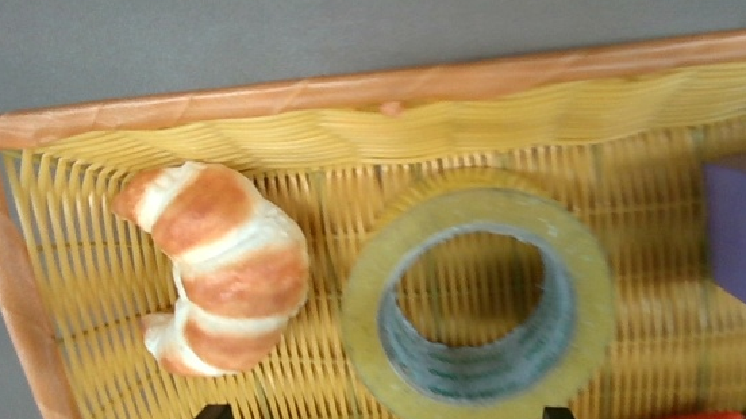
Moving the croissant over to the tape requires a horizontal shift in the frame to the right.
If the robot picked up the tape, it would carry it to the basket at pixel (612, 129) by moving it to the right in the frame.
The vertical direction in the picture that takes the croissant to the tape is down.
The basket at pixel (612, 129) is the target; the vertical direction the croissant needs to travel in the image is up.
